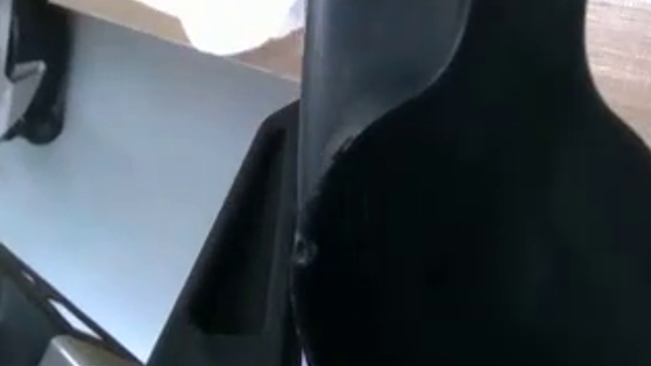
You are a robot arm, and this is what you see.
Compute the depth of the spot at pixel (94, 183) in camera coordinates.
The camera is separated from the spot at pixel (94, 183) by 2.14m.
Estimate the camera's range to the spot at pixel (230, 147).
The spot at pixel (230, 147) is at a depth of 1.70m.
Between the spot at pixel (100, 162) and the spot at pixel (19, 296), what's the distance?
Between the spot at pixel (100, 162) and the spot at pixel (19, 296), the distance is 1.61m.
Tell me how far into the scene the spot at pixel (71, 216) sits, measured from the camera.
In this image, the depth of the spot at pixel (71, 216) is roughly 2.22m.
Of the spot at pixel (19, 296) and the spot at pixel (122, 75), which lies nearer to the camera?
In this photo, of the spot at pixel (19, 296) and the spot at pixel (122, 75), the one closer to the camera is the spot at pixel (19, 296).
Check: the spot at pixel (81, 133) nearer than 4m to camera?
yes
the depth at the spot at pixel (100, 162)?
Measured from the camera, the spot at pixel (100, 162) is 2.12m away.
